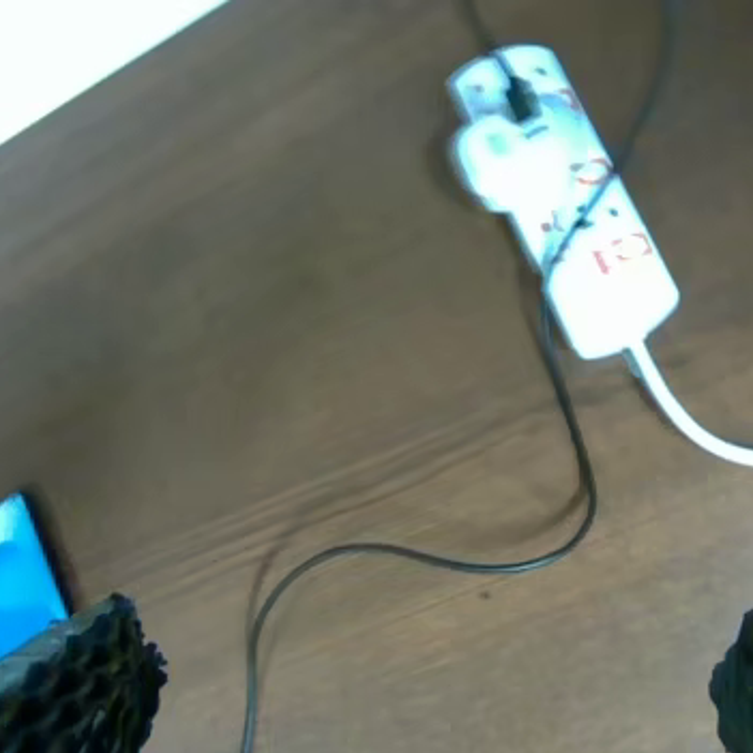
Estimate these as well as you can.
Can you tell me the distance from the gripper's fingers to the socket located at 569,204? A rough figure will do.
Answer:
36 cm.
